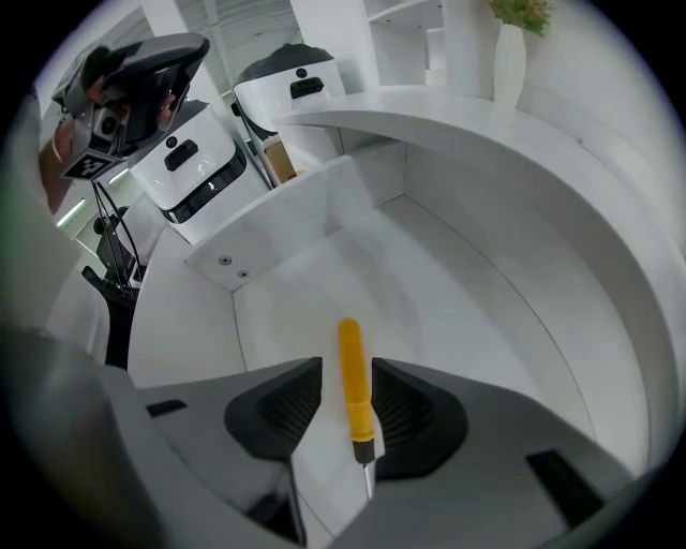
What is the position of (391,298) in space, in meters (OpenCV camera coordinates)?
(0.044, 0.020, 0.157)

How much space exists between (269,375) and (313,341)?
8.6 centimetres

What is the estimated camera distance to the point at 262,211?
0.481 ft

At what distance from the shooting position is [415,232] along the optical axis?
18.7 centimetres

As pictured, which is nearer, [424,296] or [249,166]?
[424,296]

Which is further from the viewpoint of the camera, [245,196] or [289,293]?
[245,196]

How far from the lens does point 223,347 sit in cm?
13.8

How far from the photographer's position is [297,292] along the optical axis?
0.180m

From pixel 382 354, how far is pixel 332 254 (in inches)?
4.87

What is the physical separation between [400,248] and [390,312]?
0.077m

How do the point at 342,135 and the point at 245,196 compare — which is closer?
the point at 342,135

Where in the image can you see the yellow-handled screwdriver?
(353, 385)

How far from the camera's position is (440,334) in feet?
0.434

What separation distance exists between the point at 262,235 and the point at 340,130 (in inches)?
5.60

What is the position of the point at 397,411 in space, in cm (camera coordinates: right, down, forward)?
(2.5, 6.7, 6.6)

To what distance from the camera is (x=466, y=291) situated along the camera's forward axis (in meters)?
0.143

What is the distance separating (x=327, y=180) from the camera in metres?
0.156

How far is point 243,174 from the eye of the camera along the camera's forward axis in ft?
2.191
